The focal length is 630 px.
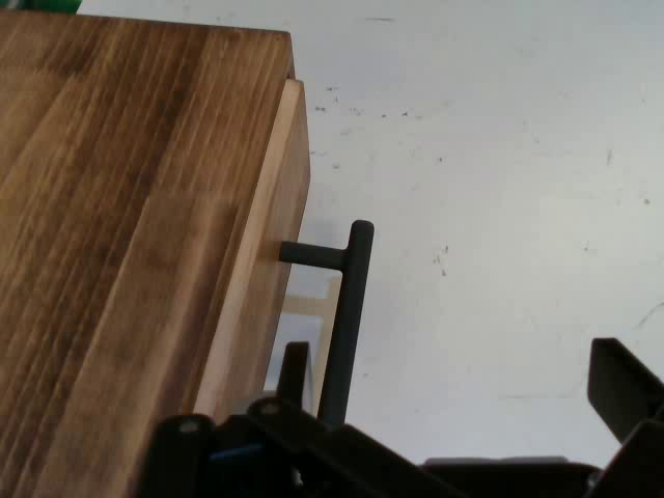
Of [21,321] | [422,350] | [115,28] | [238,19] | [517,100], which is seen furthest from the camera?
[238,19]

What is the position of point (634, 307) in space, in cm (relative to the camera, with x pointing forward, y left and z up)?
(42.5, -20.2, -4.0)

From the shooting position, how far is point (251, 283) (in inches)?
12.08

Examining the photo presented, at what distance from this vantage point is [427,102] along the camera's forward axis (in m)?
0.53

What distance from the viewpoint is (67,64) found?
36.1 cm

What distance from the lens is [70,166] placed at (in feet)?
1.07

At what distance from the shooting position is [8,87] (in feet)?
1.16

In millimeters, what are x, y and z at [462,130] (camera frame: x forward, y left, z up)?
(508, -105, 96)

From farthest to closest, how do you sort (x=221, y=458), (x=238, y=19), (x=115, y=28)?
1. (x=238, y=19)
2. (x=115, y=28)
3. (x=221, y=458)

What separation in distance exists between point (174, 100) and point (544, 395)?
0.28 metres

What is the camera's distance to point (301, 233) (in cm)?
46.3

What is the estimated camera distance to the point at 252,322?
325mm

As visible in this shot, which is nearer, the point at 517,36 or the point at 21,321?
the point at 21,321

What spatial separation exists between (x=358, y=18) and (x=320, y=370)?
0.34m

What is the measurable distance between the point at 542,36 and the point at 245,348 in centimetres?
41.1

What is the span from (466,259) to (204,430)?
0.35 meters

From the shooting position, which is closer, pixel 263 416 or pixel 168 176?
pixel 263 416

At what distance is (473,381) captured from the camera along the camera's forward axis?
0.40 meters

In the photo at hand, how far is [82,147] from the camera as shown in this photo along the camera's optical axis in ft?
1.09

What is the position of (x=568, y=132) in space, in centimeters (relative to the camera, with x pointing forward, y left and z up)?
(50.4, -18.7, 9.3)

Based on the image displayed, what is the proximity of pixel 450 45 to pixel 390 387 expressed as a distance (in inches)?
12.57

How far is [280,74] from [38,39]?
145 mm
